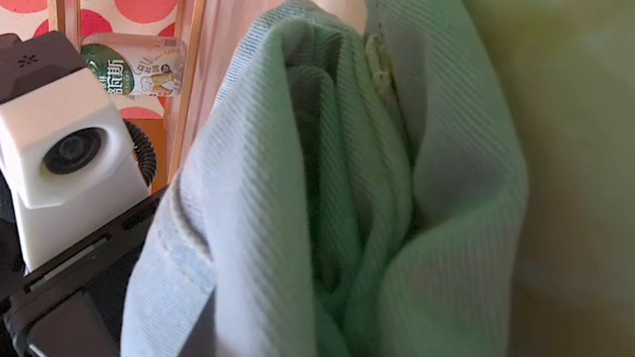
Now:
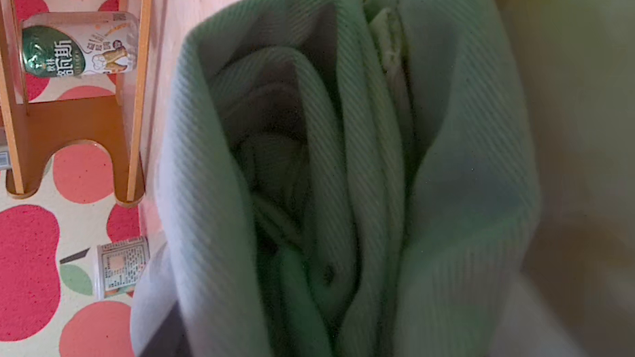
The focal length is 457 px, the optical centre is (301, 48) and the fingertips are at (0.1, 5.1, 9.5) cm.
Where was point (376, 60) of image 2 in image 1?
[368, 79]
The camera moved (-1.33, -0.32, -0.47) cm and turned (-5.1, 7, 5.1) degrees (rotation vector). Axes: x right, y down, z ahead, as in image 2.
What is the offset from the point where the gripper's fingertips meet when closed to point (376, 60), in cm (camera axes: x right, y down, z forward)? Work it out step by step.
Match in image 1: (368, 79)
Lens distortion: small
Corrected for the turn = (368, 79) rotated by (5.1, -7, -5.1) degrees = (312, 35)
Shift in x = 312 − 376 = -64 px
Pixels from centre = 312 − 301 = 11 px
Depth = (focal length × move right − pixels from centre × move ahead) ÷ shift = (457 × (-1.33) − 11 × (-0.47)) ÷ (-64) = (-607.81 − (-5.17)) ÷ (-64) = -602.64 ÷ (-64) = 9.4 cm
Right of the camera = (x − centre x) × depth ÷ focal length = (376 − 301) × 9.4 ÷ 457 = 1.5 cm
Down from the camera = (y − centre y) × depth ÷ focal length = (60 − 48) × 9.4 ÷ 457 = 0.2 cm
From the fingertips = (right, down, depth) − fingertips = (1.5, 0.2, 9.4) − (0.1, 5.1, 9.5) = (1.4, -4.9, -0.1) cm
If I closed now, would that point be between the fingertips? no
